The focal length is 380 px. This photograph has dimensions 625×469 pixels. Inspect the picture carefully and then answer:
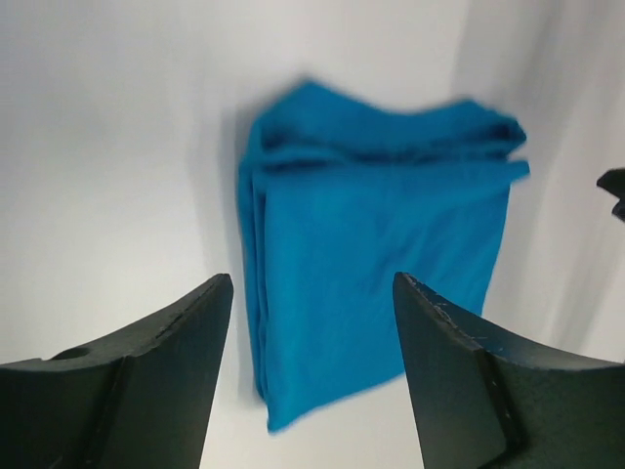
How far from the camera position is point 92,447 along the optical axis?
0.062m

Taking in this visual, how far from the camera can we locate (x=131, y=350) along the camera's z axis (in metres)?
0.076

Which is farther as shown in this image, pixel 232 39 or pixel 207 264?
pixel 207 264

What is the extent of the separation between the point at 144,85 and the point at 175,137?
0.027 meters

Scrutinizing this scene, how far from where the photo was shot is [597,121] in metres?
0.388

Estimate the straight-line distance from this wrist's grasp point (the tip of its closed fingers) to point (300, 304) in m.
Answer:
0.094

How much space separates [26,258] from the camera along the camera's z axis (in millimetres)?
180

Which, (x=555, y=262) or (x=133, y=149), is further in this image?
(x=555, y=262)

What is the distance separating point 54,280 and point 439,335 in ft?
0.617

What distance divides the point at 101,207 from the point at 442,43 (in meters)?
0.234

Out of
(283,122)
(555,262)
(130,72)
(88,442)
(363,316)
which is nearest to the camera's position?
(88,442)

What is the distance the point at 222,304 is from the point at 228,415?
0.181 m

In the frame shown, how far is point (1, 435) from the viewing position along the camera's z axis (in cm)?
4.6

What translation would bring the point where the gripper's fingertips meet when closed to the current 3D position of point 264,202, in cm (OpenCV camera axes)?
(-2.6, -3.5, 5.8)

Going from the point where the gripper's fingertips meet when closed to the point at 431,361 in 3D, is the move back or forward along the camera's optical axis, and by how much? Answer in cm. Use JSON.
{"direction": "back", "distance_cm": 4.6}

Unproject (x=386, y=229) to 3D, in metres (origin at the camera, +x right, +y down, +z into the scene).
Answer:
(0.048, -0.004, 0.259)

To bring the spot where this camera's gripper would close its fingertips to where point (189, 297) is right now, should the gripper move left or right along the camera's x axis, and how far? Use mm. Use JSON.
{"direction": "left", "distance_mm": 37}

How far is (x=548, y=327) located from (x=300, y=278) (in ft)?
1.365

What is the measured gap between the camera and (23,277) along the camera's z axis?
18.2cm

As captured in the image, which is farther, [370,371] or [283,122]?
[370,371]

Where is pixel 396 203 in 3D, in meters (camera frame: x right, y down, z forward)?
(0.055, -0.021, 0.255)

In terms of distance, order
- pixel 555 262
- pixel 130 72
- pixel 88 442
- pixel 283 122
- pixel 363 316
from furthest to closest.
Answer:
1. pixel 555 262
2. pixel 363 316
3. pixel 283 122
4. pixel 130 72
5. pixel 88 442

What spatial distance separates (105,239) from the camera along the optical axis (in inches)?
7.67

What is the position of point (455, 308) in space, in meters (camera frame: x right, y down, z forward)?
(0.039, 0.021, 0.105)

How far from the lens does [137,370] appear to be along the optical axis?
7.2cm

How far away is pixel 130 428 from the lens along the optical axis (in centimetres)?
6.9

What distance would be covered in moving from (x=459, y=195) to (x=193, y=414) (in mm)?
239
